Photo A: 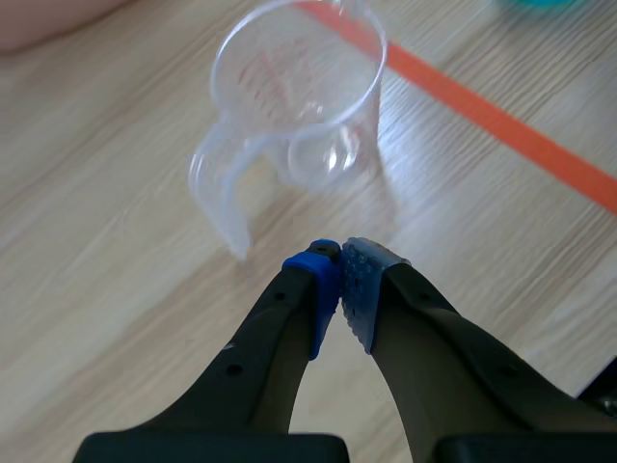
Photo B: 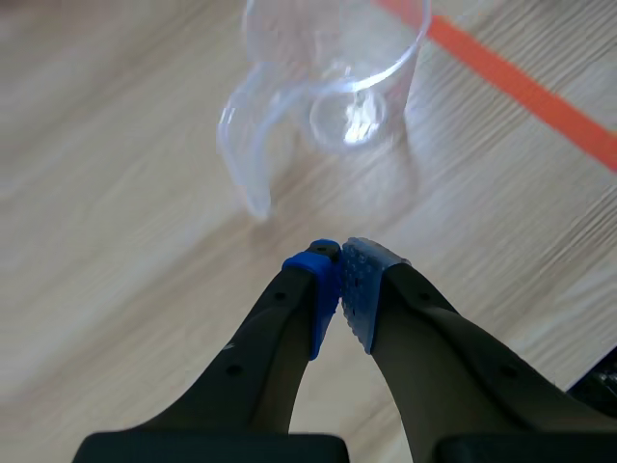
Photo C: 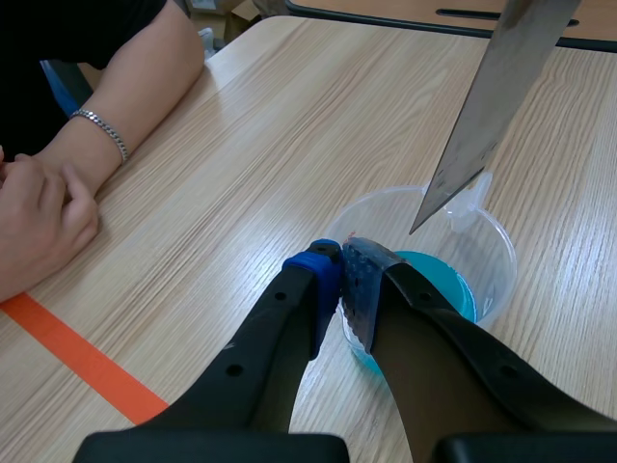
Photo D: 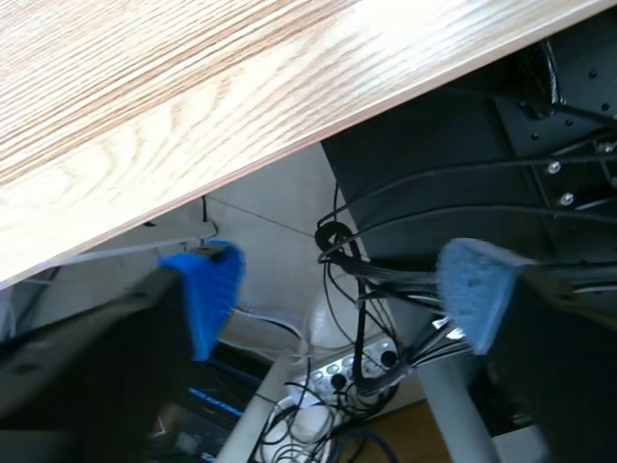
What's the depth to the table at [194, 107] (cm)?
15.0
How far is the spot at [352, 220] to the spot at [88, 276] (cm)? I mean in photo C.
23.7
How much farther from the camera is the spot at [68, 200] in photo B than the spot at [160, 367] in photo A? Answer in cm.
4.7
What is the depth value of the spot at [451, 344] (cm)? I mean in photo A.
7.1
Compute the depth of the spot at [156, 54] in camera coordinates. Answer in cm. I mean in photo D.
15.0
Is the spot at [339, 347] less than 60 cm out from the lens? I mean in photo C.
Yes.
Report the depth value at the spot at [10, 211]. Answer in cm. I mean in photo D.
16.6
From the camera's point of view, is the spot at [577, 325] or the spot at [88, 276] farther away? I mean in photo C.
spot at [88, 276]
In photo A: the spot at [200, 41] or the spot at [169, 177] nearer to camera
spot at [169, 177]
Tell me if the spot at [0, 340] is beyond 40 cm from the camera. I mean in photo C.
No.
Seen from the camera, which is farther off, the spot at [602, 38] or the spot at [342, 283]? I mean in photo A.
spot at [602, 38]
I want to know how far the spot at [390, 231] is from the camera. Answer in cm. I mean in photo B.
23.3
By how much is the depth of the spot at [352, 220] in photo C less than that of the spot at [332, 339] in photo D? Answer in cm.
69.7
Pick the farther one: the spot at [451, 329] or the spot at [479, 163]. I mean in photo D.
spot at [451, 329]
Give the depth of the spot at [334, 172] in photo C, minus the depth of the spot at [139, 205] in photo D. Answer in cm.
19.9
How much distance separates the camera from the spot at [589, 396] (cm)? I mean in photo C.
21.4
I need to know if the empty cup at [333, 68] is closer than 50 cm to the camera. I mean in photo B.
Yes.
